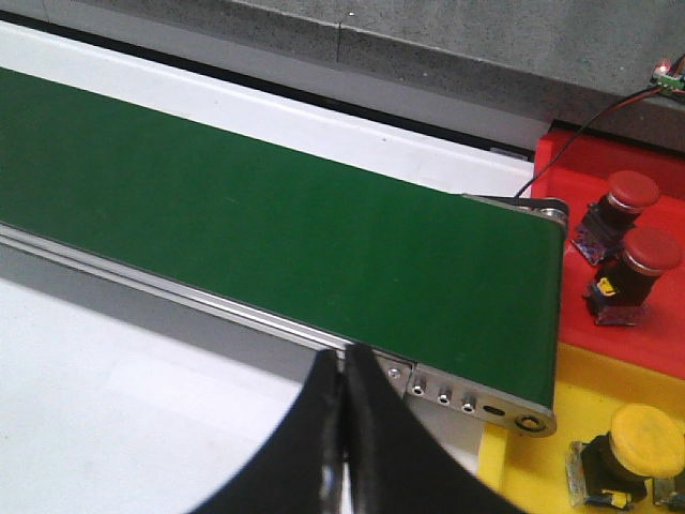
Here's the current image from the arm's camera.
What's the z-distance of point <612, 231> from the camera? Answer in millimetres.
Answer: 420
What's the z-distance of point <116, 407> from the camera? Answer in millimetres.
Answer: 339
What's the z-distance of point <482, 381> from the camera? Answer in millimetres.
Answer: 291
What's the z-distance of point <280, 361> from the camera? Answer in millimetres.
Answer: 369
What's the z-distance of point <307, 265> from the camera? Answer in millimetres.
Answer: 338
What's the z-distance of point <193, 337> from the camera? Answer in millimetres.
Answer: 377
